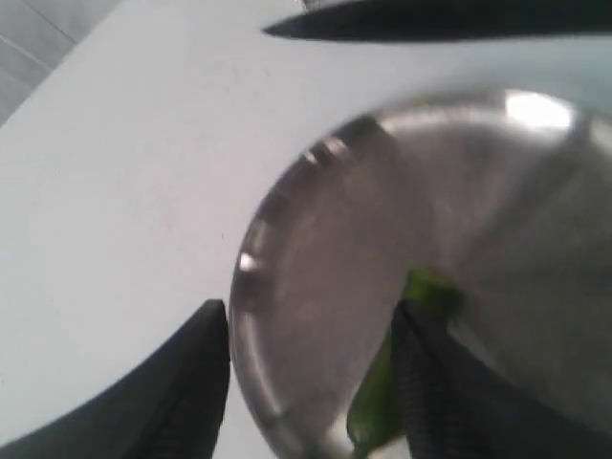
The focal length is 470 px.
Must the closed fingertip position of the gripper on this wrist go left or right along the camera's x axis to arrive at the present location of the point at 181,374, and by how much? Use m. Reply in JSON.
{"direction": "left", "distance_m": 0.023}

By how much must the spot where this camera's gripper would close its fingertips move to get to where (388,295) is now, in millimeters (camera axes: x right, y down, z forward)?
(47, 18, 151)

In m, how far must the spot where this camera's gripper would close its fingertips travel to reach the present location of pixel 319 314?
0.169

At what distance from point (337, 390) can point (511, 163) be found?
0.161 metres

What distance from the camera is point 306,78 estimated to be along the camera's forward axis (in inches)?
14.58

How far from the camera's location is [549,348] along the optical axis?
9.03 inches

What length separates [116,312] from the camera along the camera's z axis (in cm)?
36.1

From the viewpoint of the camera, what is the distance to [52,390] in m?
0.361

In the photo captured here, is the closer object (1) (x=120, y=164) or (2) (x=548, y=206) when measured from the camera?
(2) (x=548, y=206)

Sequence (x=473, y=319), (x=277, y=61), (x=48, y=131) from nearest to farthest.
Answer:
(x=473, y=319)
(x=277, y=61)
(x=48, y=131)

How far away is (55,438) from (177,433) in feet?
0.066

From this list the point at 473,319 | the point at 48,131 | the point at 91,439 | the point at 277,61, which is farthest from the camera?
the point at 48,131

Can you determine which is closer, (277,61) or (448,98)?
(448,98)

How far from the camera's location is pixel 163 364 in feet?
0.279

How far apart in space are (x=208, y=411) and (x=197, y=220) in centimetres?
26.9

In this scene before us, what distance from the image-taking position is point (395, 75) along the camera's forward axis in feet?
1.095

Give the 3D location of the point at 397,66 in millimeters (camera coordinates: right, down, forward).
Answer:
(66, -101, 337)

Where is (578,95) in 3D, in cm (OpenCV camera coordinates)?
(15.6, -6.4, 27.1)

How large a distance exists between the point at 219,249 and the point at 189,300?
41mm

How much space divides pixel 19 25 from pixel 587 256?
1.972 feet

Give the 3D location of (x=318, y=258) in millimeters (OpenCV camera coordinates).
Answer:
(9, 32, 297)

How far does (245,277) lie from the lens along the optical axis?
31.0 centimetres

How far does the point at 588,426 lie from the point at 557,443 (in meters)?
0.188

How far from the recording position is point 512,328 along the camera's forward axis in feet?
0.786

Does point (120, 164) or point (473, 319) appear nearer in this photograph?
point (473, 319)

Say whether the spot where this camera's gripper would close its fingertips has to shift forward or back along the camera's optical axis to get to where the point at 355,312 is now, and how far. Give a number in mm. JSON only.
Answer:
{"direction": "forward", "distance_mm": 157}

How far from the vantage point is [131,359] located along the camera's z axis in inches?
13.31
